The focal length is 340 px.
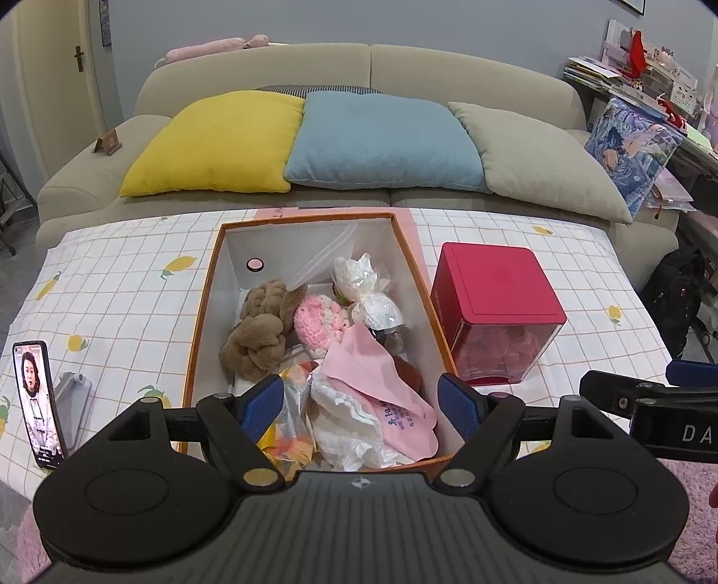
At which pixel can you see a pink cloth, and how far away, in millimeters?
[377, 382], 301 millimeters

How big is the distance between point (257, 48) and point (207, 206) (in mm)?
900

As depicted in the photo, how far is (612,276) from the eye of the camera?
0.52m

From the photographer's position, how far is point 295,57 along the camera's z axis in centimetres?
100.4

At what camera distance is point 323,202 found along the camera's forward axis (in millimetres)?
642

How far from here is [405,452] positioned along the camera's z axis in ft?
0.83

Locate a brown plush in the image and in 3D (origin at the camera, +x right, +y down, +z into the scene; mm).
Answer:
(260, 333), at (-94, 31, 304)

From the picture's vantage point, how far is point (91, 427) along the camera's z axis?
0.944 feet

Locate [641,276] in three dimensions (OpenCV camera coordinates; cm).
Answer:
(89.0, -7.4, 78.4)

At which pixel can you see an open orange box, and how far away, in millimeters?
[202, 315], 279 millimeters

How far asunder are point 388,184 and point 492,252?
1.164 feet

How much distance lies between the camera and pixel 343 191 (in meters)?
0.66

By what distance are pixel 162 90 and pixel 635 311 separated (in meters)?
1.66

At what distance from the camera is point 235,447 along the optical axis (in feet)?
0.23

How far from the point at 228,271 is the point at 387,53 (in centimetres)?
112.5

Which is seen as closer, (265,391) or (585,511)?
(585,511)

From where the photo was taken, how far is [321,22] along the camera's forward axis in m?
1.01

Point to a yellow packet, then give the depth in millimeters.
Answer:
[287,427], 263 millimeters

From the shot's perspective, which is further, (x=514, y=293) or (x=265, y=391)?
(x=514, y=293)

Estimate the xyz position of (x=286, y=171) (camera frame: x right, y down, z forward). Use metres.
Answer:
(-0.145, -0.249, 0.608)

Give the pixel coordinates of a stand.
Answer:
[73, 408]

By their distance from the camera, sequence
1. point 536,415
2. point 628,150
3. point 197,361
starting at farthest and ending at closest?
point 628,150
point 197,361
point 536,415
